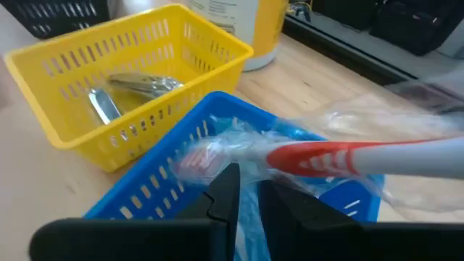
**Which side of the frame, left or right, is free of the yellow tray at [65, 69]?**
Right

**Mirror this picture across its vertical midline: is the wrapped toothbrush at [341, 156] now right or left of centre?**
Left

